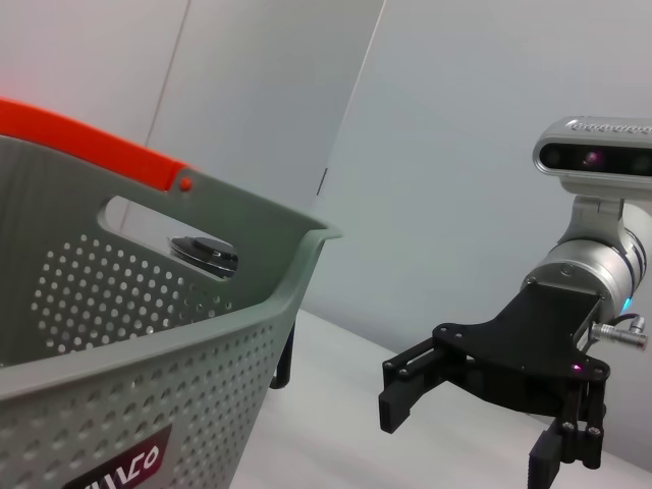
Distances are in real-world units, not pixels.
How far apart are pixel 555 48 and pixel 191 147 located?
50.0 cm

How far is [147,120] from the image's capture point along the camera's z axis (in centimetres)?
54.2

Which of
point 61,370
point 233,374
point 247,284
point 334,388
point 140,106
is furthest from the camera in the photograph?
point 334,388

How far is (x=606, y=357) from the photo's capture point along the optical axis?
0.817 metres

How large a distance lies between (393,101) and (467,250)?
23.1 centimetres

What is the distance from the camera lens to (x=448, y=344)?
0.355 metres

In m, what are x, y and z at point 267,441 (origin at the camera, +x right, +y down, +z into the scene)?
(-0.040, 0.151, 0.489)

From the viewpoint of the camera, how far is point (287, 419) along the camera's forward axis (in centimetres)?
53.9

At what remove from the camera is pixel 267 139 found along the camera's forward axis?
28.62 inches

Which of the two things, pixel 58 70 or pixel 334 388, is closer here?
pixel 58 70

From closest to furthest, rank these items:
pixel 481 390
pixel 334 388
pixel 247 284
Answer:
1. pixel 481 390
2. pixel 247 284
3. pixel 334 388

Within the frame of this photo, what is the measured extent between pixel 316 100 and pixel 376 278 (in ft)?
0.871

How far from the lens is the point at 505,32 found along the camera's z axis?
82.2 centimetres

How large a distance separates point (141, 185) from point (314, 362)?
347mm

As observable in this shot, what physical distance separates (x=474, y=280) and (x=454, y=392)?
0.165 m

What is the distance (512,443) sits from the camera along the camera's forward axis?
2.212 ft

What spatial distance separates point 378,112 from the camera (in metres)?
0.875

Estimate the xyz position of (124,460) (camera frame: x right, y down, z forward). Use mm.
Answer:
(-67, 74, 217)

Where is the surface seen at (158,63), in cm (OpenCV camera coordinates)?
(-13.6, -15.7, 52.9)

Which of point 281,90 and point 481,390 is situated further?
point 281,90

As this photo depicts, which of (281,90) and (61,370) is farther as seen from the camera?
(281,90)

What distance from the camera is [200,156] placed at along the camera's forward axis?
2.051ft

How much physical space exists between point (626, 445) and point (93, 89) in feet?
2.508
